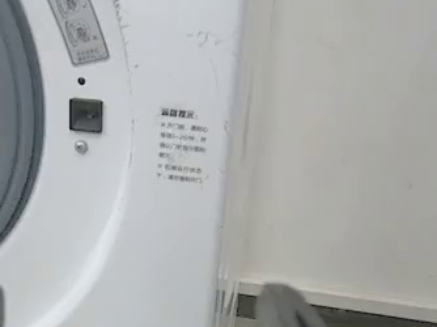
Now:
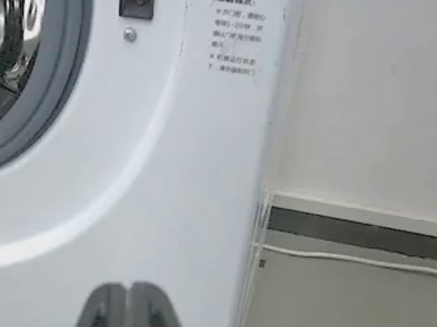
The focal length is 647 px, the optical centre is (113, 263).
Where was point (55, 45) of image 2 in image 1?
[9, 157]
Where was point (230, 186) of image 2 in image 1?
[188, 286]
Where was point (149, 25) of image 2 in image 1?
[99, 138]
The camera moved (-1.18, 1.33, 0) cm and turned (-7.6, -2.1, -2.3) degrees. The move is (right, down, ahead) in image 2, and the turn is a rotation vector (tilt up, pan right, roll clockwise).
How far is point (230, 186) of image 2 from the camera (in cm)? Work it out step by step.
Same point in image 1: (188, 286)
Lens distortion: small
Without the rotation = (188, 286) rotated by (7.6, 2.1, 2.3) degrees = (213, 203)
Disparity in x = 213 - 230 = -17 px
Pixels from centre = 213 - 113 = 100 px
Depth = (focal length * move right - pixels from centre * move ahead) / disparity = (647 * (-1.18) - 100 * 0) / (-17) = (-763.46 - 0) / (-17) = -763.46 / (-17) = 44.9 cm
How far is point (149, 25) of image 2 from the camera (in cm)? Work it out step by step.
Same point in image 1: (99, 138)
Lens distortion: small
Without the rotation = (99, 138) rotated by (7.6, 2.1, 2.3) degrees = (130, 46)
Disparity in y = 46 - 25 = 21 px
Pixels from centre = 46 - 263 = -217 px
Depth = (focal length * move down - pixels from centre * move ahead) / disparity = (647 * 1.33 - (-217) * 0) / 21 = (860.51 - 0) / 21 = 860.51 / 21 = 41.0 cm
